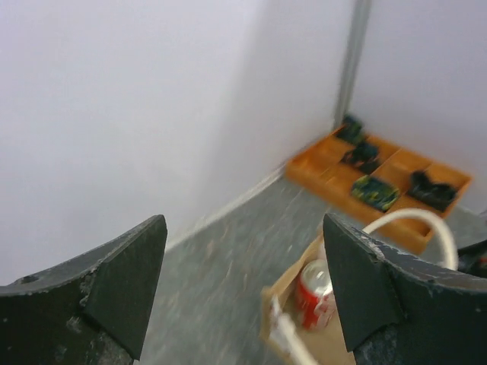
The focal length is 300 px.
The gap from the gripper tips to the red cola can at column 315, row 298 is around 31 centimeters.
